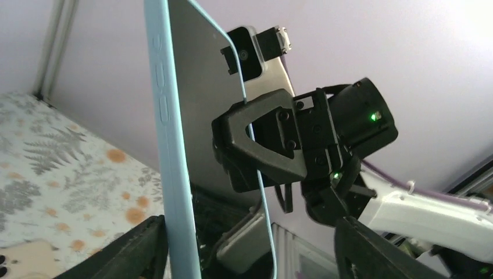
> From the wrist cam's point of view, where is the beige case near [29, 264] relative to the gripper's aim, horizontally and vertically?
left 0.319 m; down 0.246 m
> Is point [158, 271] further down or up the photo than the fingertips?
down
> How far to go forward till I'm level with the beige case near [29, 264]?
0.175 m
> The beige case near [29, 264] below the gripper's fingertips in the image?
yes
